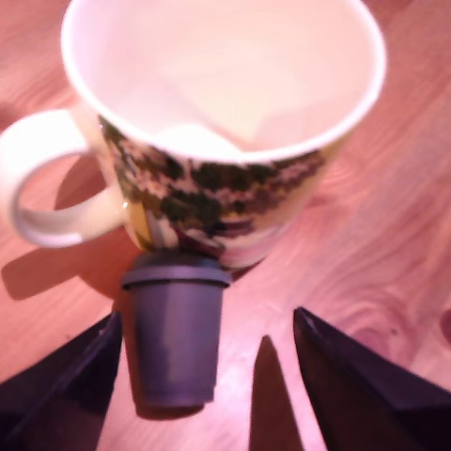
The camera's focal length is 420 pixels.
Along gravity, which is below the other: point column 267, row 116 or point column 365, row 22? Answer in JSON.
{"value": "point column 267, row 116"}
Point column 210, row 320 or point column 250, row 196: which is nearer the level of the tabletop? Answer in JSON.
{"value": "point column 210, row 320"}
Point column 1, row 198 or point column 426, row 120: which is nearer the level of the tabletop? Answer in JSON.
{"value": "point column 426, row 120"}
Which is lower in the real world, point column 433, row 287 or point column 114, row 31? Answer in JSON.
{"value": "point column 433, row 287"}
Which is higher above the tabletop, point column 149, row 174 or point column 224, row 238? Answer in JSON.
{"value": "point column 149, row 174"}
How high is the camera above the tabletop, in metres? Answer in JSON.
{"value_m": 0.150}
